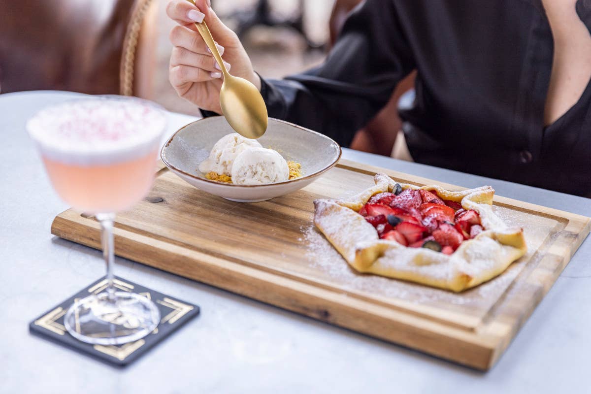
Give me a length estimate for the cocktail glass located at (103, 188).
It's 6.7 inches long.
length the ceramic bowl located at (274, 138) please
About 6.8 inches, I think.
Estimate depth: the ceramic bowl located at (274, 138).
Roughly 37.0 inches.
Estimate which is larger: the flaky pastry crust located at (422, 260) or the ice cream scoop located at (226, 153).
It'd be the flaky pastry crust.
Determine the physical width of the spoon bowl located at (243, 107).
Around 1.6 inches across.
Can u tell how long the black coaster located at (126, 350) is
Approximately 4.9 inches.
